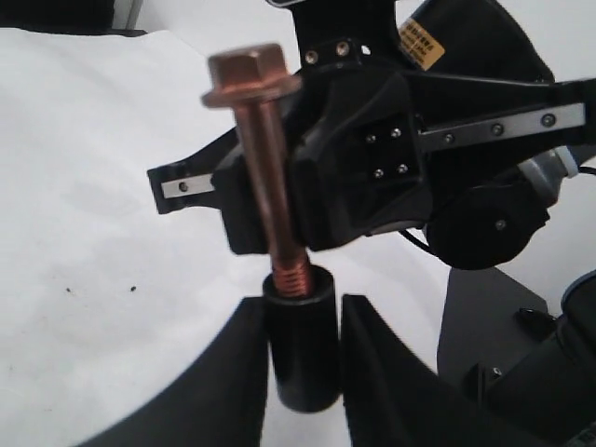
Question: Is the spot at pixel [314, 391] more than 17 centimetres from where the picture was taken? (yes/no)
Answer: no

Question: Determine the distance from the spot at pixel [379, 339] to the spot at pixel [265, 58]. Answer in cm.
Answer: 5.8 centimetres

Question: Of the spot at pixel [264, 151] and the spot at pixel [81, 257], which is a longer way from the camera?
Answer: the spot at pixel [81, 257]

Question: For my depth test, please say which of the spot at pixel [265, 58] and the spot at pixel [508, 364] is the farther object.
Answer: the spot at pixel [508, 364]

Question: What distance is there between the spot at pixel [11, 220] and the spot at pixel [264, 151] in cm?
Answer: 30.8 centimetres

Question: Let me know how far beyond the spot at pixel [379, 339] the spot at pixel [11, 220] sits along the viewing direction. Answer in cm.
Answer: 23.7 centimetres

